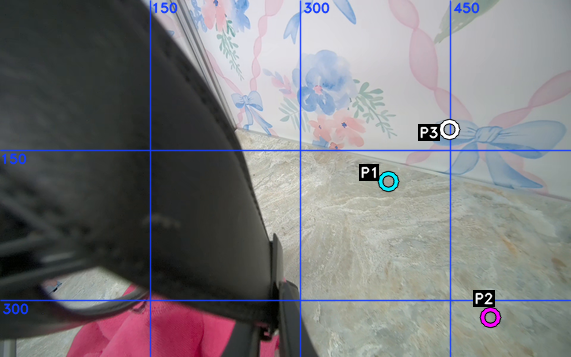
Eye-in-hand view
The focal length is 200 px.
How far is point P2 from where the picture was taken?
23.7 cm.
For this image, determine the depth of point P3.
36.1 cm.
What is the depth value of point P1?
39.6 cm.
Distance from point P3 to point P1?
13.0 cm.
